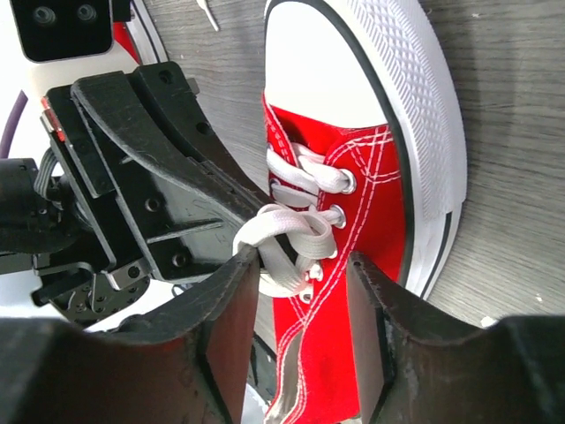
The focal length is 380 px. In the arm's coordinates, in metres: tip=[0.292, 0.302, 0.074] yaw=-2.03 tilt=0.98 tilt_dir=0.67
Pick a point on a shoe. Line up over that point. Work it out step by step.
Shoe: pixel (365, 158)
Going straight down, the gripper lands at: (404, 212)
Gap right in the image ~ 0.012 m (as if seen from straight overhead; perspective puts the point's pixel left of the landing spot)
Gap up in the image ~ 0.039 m
Image right, in the arm's axes = (cos(yaw), sin(yaw)) = (cos(-2.03), sin(-2.03)) = (-0.443, -0.896)
Image up, in the arm's axes = (-sin(yaw), cos(yaw)) = (0.896, -0.443)
Move = gap right * image right + gap up * image up = 0.012 * (-0.443, -0.896) + 0.039 * (0.896, -0.443) = (0.030, -0.028) m
Target = tip + move = (0.292, 0.302) + (0.030, -0.028) = (0.322, 0.274) m
Distance to move = sqrt(0.030**2 + (-0.028)**2) = 0.041 m
Lined up before the move (within 0.02 m)? 0.041 >= 0.02, so no
